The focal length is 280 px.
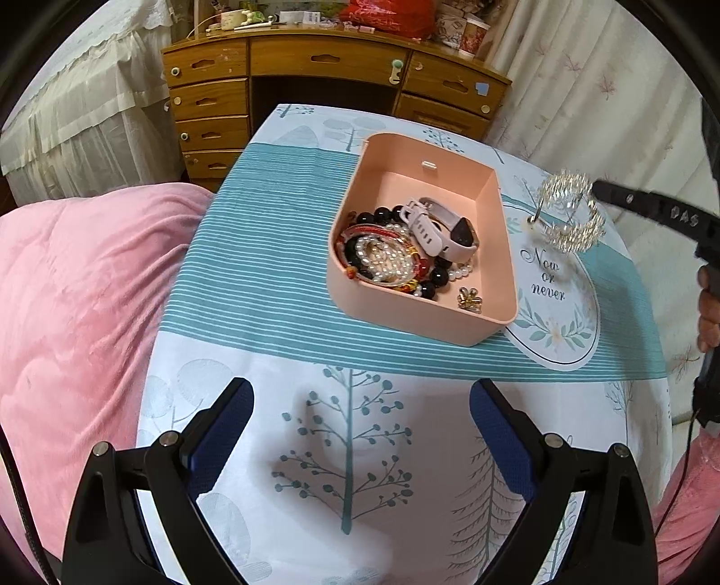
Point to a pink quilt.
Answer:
(77, 288)

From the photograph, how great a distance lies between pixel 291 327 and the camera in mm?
177

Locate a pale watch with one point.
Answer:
(443, 230)

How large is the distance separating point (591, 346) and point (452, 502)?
217 millimetres

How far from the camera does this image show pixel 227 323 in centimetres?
17.1

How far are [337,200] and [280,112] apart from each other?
8.26 inches

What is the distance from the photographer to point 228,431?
86 millimetres

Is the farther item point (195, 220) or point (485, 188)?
point (195, 220)

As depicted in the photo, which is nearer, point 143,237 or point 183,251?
point 143,237

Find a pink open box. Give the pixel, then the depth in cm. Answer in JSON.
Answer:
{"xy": [488, 324], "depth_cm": 15.4}

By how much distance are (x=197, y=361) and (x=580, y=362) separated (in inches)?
12.83

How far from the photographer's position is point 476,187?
253 millimetres

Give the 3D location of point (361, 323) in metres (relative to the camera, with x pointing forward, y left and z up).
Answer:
(0.186, -0.002, -0.012)

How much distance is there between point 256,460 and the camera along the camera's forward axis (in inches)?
5.36

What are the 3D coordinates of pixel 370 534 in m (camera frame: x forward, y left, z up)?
(0.124, -0.007, -0.138)

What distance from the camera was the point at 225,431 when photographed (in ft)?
0.273

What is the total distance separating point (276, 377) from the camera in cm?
16.1

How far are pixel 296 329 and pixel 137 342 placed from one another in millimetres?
291

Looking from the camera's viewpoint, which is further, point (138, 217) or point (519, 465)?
point (138, 217)

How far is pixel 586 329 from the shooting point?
22.3 cm

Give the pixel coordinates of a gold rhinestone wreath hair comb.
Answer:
(569, 212)
